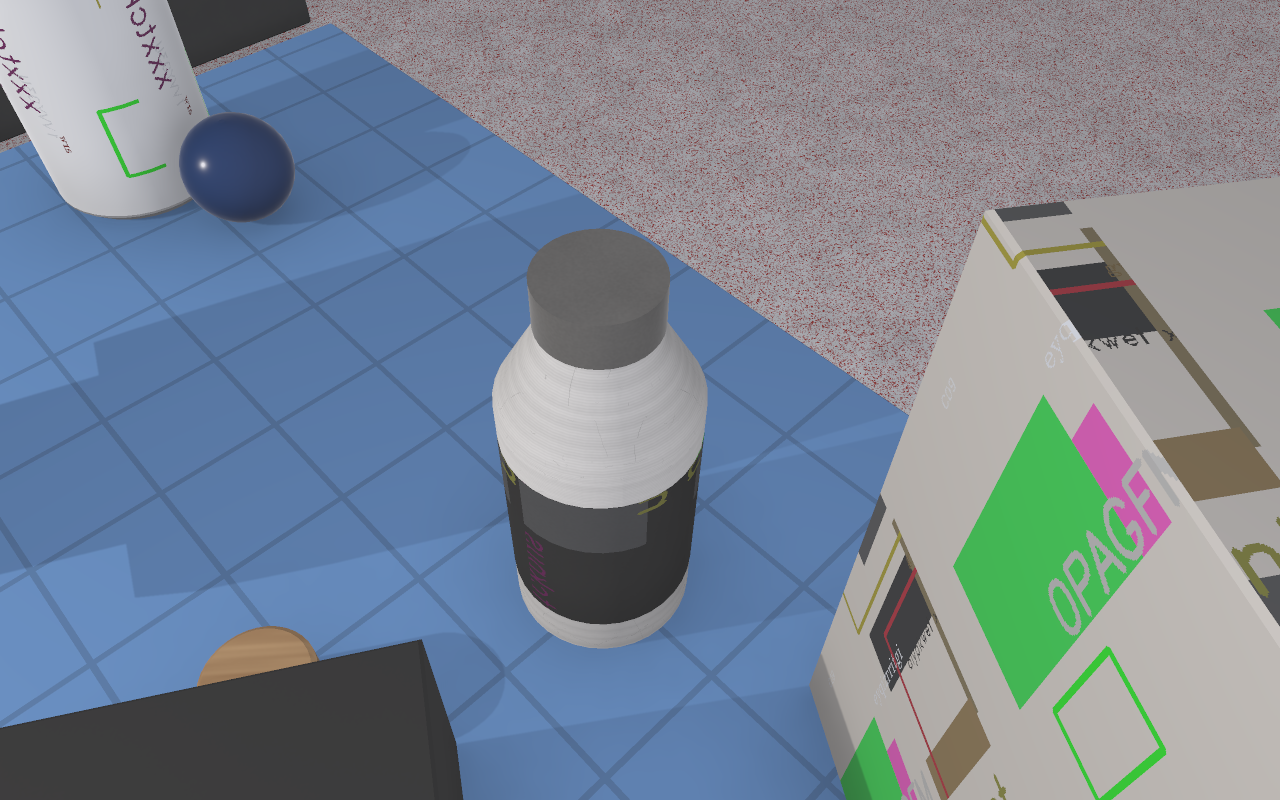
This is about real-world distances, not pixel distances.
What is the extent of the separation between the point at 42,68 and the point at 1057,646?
369 mm

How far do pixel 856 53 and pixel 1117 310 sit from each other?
1916mm

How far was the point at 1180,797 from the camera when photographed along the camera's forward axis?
0.115 meters

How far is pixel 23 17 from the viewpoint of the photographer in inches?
12.69

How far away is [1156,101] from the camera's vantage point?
179.6cm

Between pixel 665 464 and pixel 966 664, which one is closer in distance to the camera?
pixel 966 664

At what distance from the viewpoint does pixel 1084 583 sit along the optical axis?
12.9cm

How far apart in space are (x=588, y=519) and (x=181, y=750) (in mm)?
96

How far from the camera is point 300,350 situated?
348 mm

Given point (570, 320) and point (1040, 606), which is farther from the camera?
point (570, 320)

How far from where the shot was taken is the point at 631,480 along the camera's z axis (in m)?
0.214

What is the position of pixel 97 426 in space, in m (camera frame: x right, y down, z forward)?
(-0.183, 0.009, 0.323)

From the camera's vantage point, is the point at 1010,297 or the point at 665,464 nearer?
the point at 1010,297

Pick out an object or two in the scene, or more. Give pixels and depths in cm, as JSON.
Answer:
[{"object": "ball", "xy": [236, 167], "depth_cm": 36.2}]

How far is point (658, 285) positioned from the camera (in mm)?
198

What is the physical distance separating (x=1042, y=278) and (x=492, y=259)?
0.279 meters

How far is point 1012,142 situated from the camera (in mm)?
1699

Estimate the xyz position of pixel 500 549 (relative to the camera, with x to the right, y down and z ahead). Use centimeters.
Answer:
(-4.3, 4.6, 29.5)
